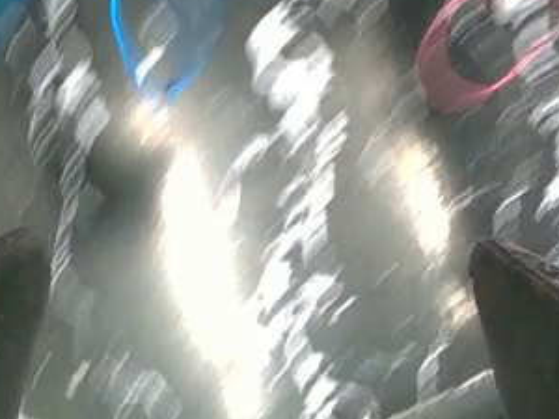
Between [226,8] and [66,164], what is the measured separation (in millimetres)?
95

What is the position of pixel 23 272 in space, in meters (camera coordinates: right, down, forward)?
(-0.047, 0.011, 0.133)

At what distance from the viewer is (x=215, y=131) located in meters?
0.313

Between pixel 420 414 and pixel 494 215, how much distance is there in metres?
0.106

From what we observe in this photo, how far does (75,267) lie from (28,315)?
6.62 inches

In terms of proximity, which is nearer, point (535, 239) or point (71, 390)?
point (71, 390)

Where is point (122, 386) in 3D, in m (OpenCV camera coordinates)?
(-0.067, 0.075, 0.314)

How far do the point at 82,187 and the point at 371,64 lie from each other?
5.55 inches

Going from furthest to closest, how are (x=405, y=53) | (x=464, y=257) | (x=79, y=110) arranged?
(x=464, y=257)
(x=405, y=53)
(x=79, y=110)

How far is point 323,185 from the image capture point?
0.333 meters

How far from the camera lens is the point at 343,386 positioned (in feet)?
1.149

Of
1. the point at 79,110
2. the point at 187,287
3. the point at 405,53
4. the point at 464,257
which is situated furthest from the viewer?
the point at 464,257

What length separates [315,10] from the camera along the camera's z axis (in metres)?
0.321

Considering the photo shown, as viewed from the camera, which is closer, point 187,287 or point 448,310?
point 187,287

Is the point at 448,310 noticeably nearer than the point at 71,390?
No

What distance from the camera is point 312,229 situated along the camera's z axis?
33.4 centimetres

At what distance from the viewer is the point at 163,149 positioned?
1.007 feet

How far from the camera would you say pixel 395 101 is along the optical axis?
1.117 feet

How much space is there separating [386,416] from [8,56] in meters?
0.239

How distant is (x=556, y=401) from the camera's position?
11.0 cm

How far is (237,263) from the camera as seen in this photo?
32.4 centimetres

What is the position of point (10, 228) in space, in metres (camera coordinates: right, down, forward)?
(-0.108, 0.007, 0.290)

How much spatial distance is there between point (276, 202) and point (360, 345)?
82mm
